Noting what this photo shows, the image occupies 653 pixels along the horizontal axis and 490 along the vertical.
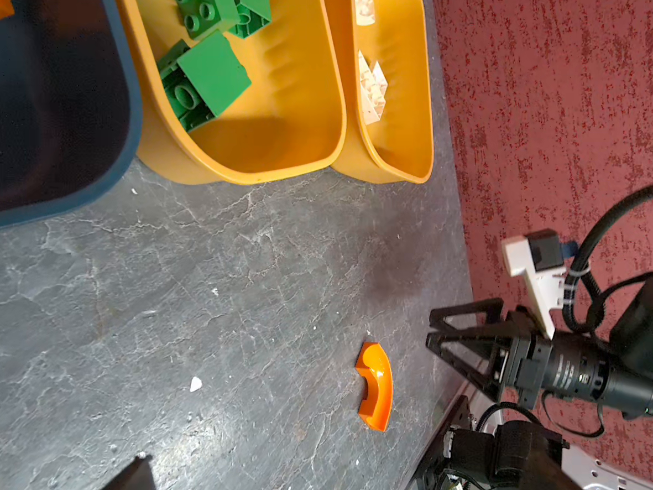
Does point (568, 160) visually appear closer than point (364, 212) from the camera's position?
No

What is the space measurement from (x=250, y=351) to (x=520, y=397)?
239mm

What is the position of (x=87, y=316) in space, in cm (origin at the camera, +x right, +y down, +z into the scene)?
(-12.9, 3.6, 20.4)

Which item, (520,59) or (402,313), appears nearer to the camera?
(402,313)

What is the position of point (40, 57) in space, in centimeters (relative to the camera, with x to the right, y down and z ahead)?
(-14.1, -8.6, 19.2)

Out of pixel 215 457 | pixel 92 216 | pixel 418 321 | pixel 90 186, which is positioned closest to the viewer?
pixel 90 186

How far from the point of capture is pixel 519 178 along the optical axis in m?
0.704

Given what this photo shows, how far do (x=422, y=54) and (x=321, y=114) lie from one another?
0.223 m

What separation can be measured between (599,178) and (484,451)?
0.474 metres

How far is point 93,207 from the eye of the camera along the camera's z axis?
212 millimetres

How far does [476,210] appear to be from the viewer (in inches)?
29.90

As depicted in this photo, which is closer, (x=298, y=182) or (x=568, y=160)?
(x=298, y=182)

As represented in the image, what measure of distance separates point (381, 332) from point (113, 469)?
11.86 inches

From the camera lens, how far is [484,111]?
719 mm

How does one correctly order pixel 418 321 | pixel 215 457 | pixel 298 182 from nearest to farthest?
pixel 215 457, pixel 298 182, pixel 418 321

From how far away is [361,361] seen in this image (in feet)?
1.293

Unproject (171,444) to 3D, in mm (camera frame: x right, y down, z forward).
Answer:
(-96, 117, 230)

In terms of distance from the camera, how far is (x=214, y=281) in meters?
0.268

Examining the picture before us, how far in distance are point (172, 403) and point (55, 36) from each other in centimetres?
19.6

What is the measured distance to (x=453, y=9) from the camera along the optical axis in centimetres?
72.0

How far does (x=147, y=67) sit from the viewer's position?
17.6 cm

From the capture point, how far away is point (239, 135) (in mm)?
296

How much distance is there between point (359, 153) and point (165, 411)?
246 millimetres
